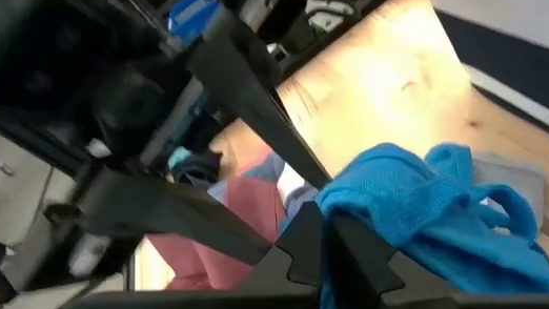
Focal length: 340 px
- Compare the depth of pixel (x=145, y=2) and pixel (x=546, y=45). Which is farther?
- pixel (x=145, y=2)
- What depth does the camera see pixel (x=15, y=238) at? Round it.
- 273 centimetres
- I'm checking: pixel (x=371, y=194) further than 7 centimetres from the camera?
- yes
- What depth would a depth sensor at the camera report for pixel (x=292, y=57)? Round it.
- 51 centimetres
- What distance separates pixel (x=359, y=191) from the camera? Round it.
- 10 centimetres
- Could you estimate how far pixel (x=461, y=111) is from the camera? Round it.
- 31 centimetres
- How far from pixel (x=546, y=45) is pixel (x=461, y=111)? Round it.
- 12 centimetres
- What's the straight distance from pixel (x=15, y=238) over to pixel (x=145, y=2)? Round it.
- 214 centimetres
